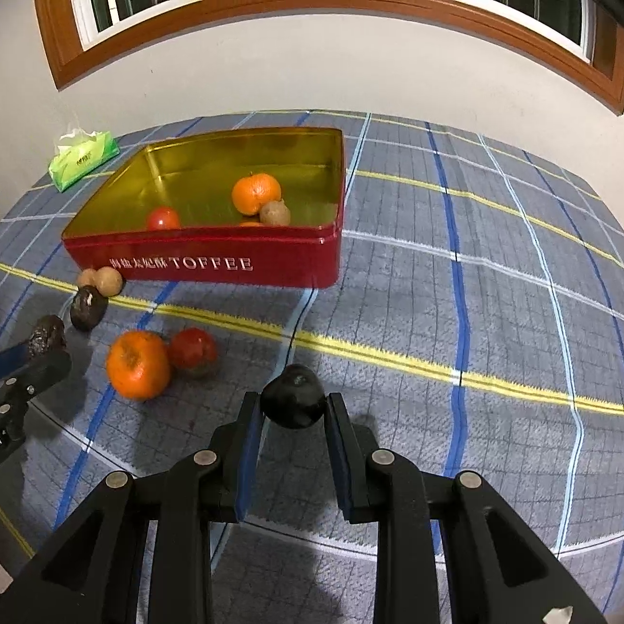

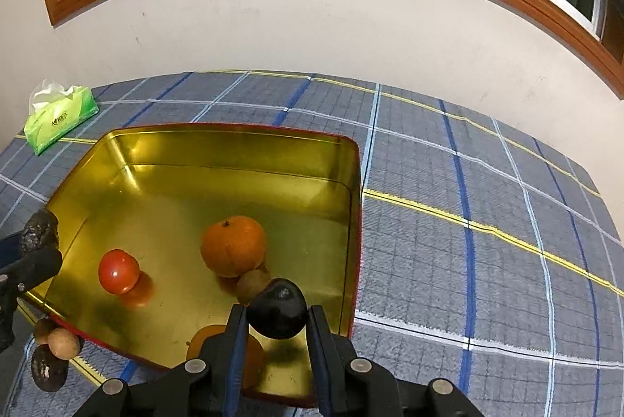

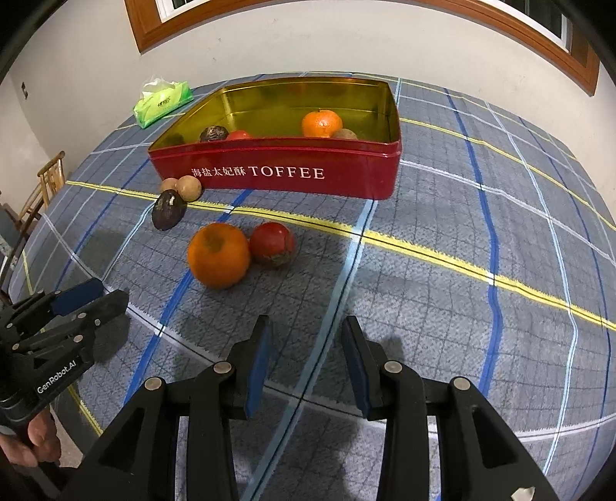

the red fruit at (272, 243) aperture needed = 29 millimeters
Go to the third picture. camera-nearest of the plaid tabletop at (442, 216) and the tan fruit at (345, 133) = the plaid tabletop
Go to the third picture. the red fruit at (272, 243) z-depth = 137 millimeters
